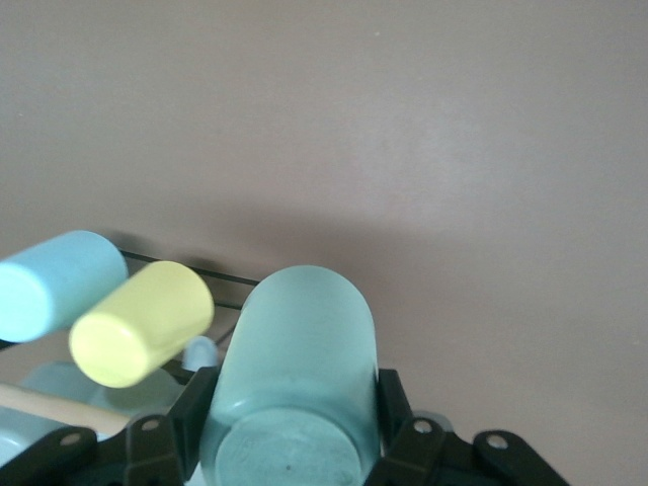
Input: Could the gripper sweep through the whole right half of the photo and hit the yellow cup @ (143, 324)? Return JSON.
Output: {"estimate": "no"}
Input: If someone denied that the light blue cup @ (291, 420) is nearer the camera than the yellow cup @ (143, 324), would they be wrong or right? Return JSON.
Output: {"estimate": "wrong"}
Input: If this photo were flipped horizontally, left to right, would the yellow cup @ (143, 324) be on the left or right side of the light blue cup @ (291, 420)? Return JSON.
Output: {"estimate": "right"}
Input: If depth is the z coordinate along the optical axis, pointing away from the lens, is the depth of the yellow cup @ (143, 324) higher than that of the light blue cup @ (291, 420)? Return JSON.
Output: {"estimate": "yes"}
